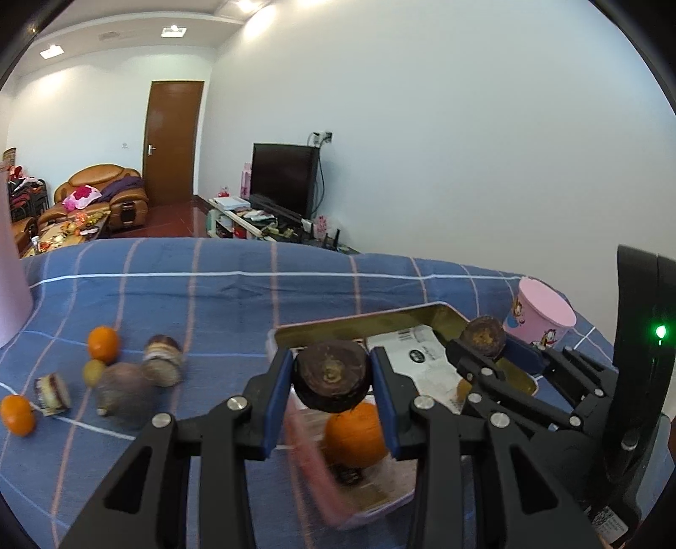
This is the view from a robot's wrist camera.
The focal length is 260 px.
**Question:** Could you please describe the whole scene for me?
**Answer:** A gripper with blue-lined fingers holds a dark brown round item above a table covered with a blue checked cloth. On the table are a container with an orange in it, several loose fruits and a pink cup. Behind it is a living room with a brown sofa, a television and a wooden door.

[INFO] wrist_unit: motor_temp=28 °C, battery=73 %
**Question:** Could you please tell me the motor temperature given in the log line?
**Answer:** The motor temperature is 28 °C.

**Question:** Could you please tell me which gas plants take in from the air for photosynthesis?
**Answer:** Carbon dioxide

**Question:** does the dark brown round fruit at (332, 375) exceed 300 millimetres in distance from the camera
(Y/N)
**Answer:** N

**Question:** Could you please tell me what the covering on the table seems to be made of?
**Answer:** Woven fabric

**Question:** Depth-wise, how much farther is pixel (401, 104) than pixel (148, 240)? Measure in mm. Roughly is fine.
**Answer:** My estimate is 760 millimetres.

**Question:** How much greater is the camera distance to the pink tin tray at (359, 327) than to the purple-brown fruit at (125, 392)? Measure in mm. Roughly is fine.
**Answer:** The pink tin tray at (359, 327) sits 122 millimetres further back.

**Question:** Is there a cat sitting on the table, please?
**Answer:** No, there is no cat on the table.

